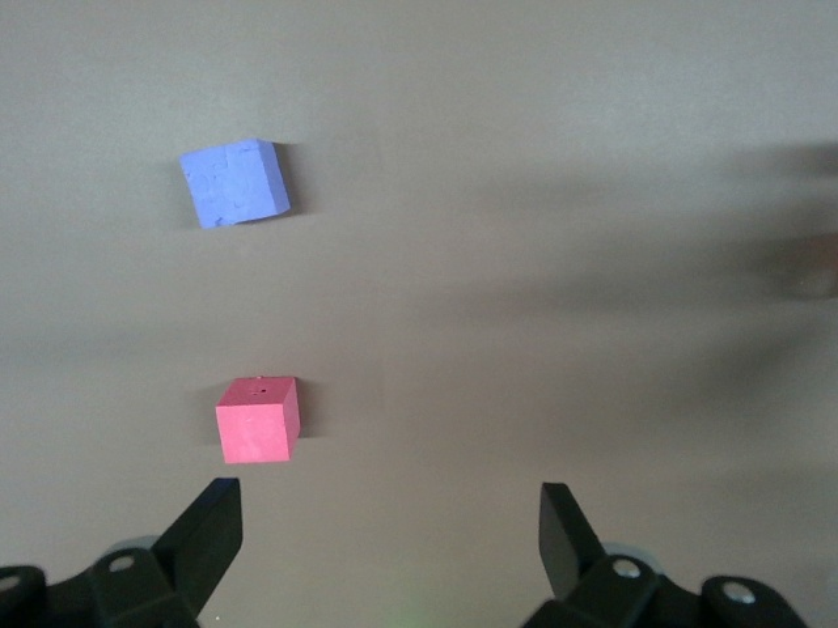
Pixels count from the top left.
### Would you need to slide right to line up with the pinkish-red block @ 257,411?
no

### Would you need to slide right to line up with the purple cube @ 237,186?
no

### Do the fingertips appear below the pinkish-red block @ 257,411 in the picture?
yes

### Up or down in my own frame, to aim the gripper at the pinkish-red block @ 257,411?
down

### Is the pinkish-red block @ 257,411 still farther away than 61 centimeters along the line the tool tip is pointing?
no

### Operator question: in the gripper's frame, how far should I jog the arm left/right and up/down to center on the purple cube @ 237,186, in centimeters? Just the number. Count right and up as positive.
-13.5, 14.6

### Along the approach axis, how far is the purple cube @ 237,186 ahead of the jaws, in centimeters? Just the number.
24.5

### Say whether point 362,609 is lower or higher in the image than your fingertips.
lower

